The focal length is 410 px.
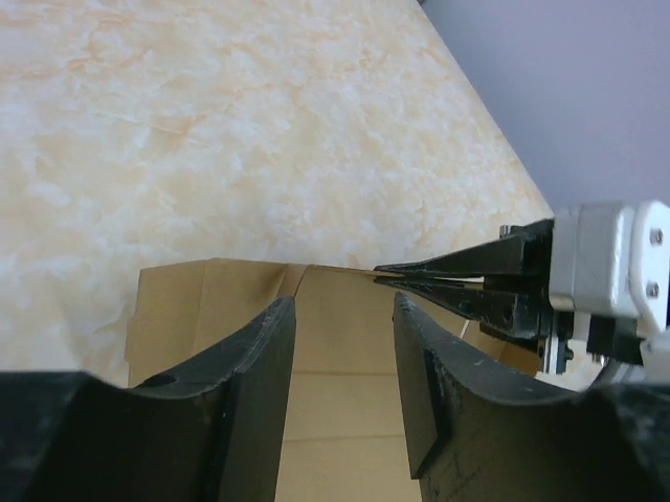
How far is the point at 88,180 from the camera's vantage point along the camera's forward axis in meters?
0.31

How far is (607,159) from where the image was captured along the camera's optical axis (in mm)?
649

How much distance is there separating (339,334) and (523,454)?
0.28 metres

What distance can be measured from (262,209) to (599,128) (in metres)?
0.57

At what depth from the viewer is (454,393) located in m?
0.07

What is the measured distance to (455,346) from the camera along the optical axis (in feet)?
0.31

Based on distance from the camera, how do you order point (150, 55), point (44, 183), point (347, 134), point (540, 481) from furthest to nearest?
point (347, 134), point (150, 55), point (44, 183), point (540, 481)

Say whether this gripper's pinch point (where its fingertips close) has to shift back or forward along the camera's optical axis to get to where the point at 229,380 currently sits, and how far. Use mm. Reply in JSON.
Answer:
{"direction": "back", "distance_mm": 76}

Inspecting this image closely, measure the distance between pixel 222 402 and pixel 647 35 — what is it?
754 millimetres

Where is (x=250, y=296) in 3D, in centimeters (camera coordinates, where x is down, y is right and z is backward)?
(3.1, -6.2, -28.1)

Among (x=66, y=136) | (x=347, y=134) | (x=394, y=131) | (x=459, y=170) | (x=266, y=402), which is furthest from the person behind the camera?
(x=459, y=170)

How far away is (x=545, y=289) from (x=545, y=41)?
24.93 inches

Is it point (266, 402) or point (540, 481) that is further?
point (266, 402)

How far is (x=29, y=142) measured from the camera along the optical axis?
0.985ft

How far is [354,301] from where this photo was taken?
1.029 feet

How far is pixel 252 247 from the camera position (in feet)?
1.18

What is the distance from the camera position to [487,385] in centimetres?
7.0

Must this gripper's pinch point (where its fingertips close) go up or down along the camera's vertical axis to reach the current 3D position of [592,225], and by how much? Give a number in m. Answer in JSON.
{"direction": "up", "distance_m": 0.029}

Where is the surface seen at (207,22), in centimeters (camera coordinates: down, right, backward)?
(-25.1, -14.5, -44.3)

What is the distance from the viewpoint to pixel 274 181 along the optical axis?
1.321 ft

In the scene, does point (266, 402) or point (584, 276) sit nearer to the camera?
point (266, 402)

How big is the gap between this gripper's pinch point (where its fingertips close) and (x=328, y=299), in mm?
157

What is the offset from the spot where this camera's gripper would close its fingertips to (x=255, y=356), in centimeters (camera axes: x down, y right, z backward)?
(0.4, -1.9, 6.0)

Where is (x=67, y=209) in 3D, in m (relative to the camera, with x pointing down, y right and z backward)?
(-0.031, -0.199, -0.295)

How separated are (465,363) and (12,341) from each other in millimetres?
283

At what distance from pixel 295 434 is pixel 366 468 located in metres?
0.07

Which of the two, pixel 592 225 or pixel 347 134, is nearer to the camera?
pixel 592 225
